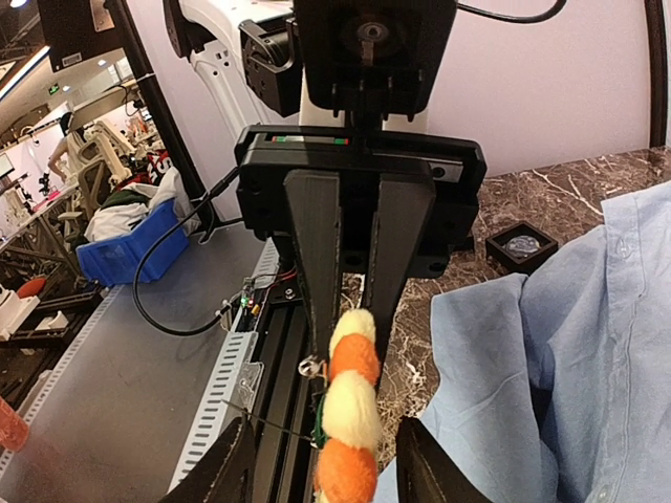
Is the garment at (579, 329) left or right of the gripper, and by how much?
Maybe 16.6 cm to the right.
What's the along-axis gap between the gripper tips and the garment at (579, 329)?
Estimated 9.1 cm.
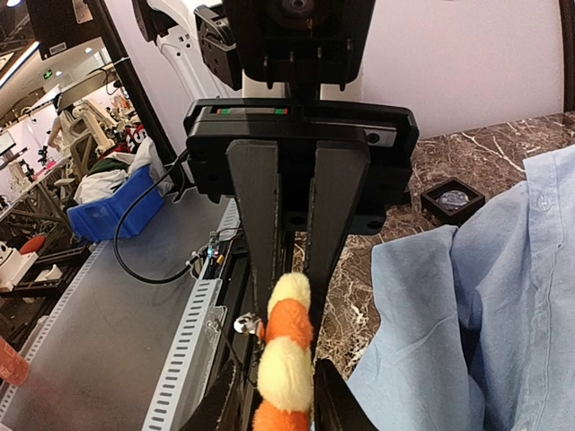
Is the garment at (494, 277) left or right of the gripper, and by how much?
Maybe 15.4 cm to the right.
What's the along-axis gap between the gripper tips and the garment at (494, 277)?
Estimated 8.3 cm.
